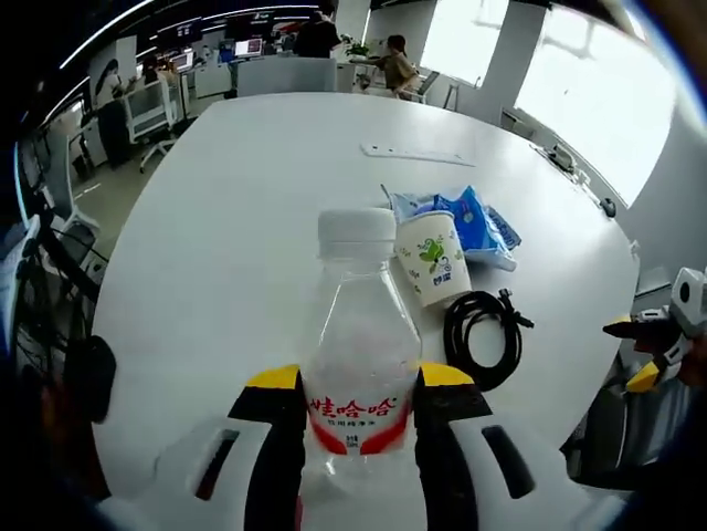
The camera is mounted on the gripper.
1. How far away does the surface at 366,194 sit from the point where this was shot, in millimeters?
It's 335 mm away.
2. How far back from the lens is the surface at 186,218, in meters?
0.253 m, roughly.
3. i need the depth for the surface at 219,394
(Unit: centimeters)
Looks like 14.7 cm.
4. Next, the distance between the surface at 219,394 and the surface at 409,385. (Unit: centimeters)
Roughly 16.3 cm in a straight line.
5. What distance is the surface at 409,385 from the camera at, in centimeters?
It's about 8.5 cm away.
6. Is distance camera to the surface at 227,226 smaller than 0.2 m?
no
